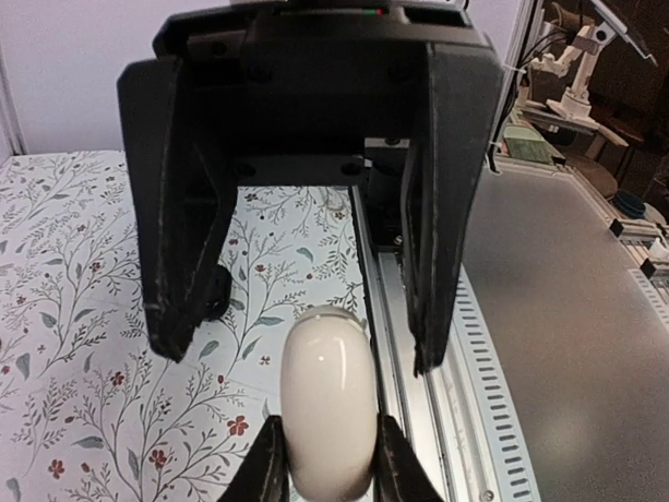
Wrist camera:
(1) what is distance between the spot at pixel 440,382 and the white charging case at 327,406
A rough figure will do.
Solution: About 29 cm.
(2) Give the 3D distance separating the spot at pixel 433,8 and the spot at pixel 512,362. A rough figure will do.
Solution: About 36 cm.
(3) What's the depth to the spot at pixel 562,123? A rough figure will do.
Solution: About 103 cm.
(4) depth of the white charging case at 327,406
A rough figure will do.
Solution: About 7 cm.
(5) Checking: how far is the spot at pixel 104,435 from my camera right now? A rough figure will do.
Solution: About 25 cm.
